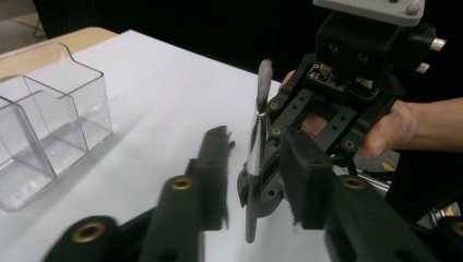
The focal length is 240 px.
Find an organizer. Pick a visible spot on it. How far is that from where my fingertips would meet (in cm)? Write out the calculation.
Where the fingertips would meet: at (252, 147), depth ≈ 11.4 cm
Organizer: at (55, 117), depth ≈ 21.0 cm
Ahead = object depth - fingertip depth = 21.0 - 11.4 = 9.6 cm
Right of the fingertips ≈ -16.8 cm
Down from the fingertips ≈ -2.0 cm
Straight-line distance = √(ahead² + right² + down²) = √(9.6² + (-16.8)² + (-2.0)²) = 19.5 cm
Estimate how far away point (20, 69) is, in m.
0.222
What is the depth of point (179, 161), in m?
0.292
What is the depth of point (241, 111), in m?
0.391
